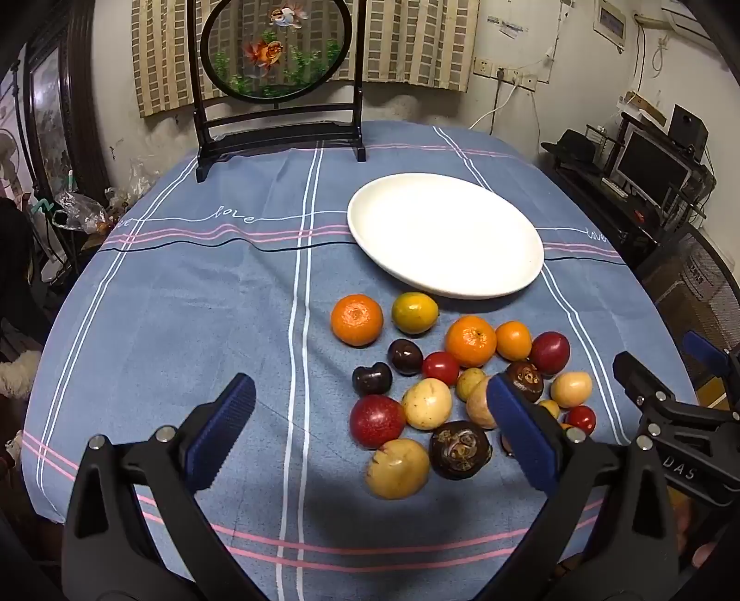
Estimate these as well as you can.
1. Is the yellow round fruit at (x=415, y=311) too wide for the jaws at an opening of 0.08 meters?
Nope
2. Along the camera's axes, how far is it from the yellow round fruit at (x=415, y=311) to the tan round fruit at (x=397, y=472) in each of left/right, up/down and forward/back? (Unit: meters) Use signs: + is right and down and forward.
(-0.023, +0.094, -0.095)
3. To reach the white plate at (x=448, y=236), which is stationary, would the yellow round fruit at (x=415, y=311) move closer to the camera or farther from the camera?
farther
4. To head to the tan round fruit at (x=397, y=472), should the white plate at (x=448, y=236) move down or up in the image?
down
